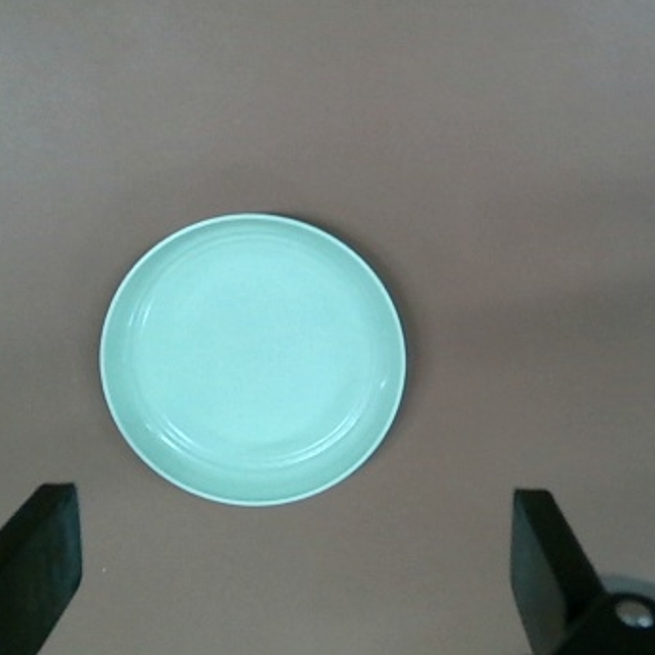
Seen from the camera, the plate at pixel (256, 347) lies at a depth of 49.6 cm.
The lateral offset of the plate at pixel (256, 347) from the gripper fingertips is 5.0 cm left.
